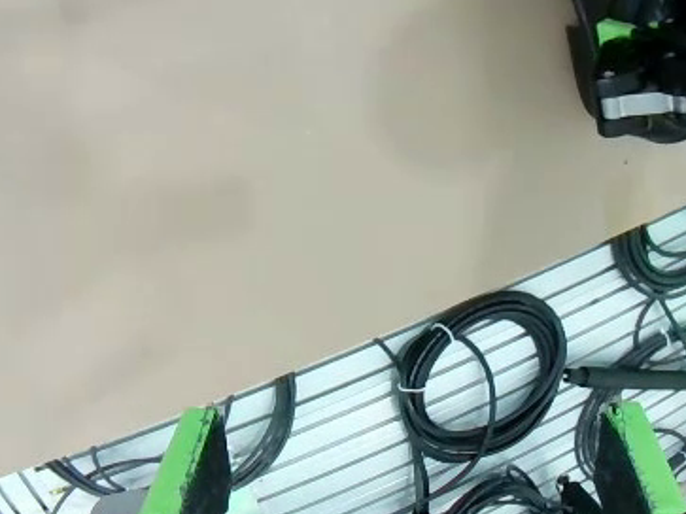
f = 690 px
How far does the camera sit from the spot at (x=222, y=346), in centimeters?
41.2 centimeters.
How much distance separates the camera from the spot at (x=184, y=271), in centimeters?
38.9 centimeters.
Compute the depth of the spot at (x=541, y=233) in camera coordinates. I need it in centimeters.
44.6 centimeters.
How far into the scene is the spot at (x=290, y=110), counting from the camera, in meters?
0.373 meters.
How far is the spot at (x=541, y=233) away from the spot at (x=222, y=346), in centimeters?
22.2 centimeters.
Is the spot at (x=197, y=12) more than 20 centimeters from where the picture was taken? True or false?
True.
